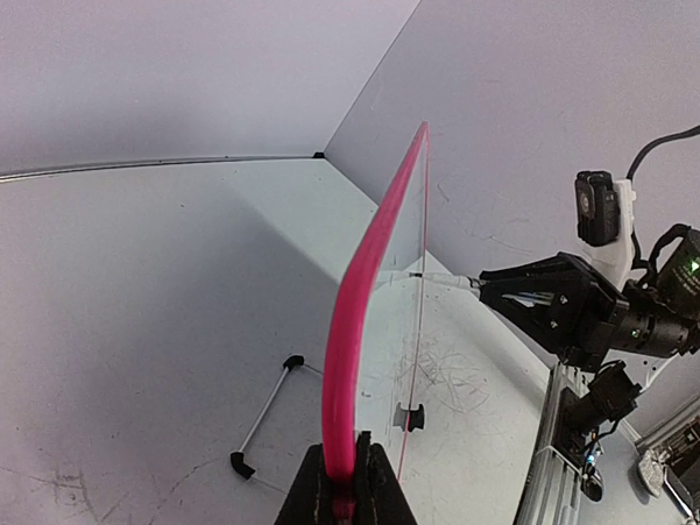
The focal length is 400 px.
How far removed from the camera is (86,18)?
0.332m

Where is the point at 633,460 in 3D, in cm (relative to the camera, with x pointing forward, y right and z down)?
(63.1, 60.9, 43.0)

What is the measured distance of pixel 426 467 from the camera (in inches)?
15.75

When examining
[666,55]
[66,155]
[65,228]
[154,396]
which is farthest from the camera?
[666,55]

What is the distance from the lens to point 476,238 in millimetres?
812

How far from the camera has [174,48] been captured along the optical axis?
0.460 metres

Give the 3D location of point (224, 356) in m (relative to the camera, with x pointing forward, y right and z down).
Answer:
(0.381, -0.127, 0.096)

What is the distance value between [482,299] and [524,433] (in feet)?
1.233

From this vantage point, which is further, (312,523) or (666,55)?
(666,55)

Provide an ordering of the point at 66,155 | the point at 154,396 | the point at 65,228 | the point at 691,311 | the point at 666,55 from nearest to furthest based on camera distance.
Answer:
1. the point at 691,311
2. the point at 154,396
3. the point at 65,228
4. the point at 66,155
5. the point at 666,55

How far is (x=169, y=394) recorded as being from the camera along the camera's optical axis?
31.8 cm

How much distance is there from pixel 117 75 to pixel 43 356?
14.52 inches

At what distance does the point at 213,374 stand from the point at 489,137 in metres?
0.685

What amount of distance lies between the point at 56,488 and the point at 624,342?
1.479 feet

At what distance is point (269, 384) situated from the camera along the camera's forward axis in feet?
1.268

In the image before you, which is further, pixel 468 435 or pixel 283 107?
pixel 283 107

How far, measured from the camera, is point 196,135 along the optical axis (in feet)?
2.028

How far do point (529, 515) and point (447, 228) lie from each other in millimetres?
593

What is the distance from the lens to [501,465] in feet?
1.505

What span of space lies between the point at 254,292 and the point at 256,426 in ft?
0.588

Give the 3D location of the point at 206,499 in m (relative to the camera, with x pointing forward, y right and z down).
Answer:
(0.264, -0.114, 0.190)

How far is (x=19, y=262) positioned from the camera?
1.009ft

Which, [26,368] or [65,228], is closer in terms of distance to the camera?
[26,368]
